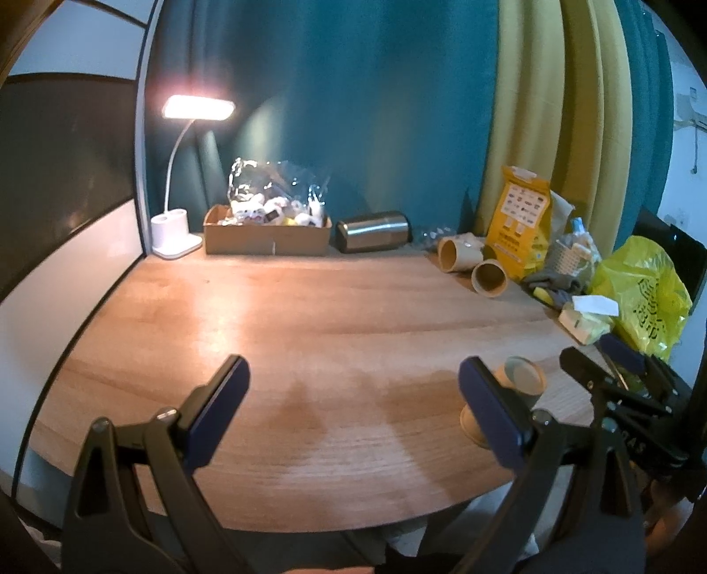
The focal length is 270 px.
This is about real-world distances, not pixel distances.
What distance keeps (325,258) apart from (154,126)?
480mm

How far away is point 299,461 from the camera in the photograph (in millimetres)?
199

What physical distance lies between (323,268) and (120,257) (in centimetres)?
39.8

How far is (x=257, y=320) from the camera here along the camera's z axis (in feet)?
1.16

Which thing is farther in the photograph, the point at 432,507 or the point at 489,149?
the point at 489,149

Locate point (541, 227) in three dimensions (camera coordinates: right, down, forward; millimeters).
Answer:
(428, -139, 498)

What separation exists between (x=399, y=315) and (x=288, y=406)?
0.23 m

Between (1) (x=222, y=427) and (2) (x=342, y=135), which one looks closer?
(1) (x=222, y=427)

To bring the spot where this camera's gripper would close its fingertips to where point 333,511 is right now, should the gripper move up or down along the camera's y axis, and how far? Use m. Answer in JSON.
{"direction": "down", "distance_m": 0.143}

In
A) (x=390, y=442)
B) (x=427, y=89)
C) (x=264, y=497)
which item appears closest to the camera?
(x=264, y=497)

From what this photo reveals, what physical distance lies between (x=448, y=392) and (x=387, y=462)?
0.12m

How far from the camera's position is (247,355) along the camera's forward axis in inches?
11.63

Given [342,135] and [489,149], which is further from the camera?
[489,149]

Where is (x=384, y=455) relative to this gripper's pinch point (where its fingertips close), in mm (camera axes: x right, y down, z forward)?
(29, 119, 84)

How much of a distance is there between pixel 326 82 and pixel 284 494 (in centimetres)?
65.6

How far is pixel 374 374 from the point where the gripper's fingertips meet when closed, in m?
0.19

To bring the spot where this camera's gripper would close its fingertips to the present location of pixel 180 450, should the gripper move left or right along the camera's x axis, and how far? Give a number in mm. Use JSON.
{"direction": "left", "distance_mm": 53}

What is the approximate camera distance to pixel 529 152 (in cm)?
57.5

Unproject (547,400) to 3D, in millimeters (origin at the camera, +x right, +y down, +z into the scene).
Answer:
(264, 153, 275)

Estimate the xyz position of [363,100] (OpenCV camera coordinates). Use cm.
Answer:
(2.4, -40.6, 48.4)

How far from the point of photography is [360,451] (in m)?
0.22

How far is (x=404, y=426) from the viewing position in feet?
0.81

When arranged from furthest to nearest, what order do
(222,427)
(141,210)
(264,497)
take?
(141,210) → (264,497) → (222,427)

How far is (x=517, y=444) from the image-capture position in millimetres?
60

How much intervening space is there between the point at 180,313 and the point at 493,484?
1.438ft

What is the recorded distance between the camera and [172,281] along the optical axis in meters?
0.39

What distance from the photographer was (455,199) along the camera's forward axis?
668mm
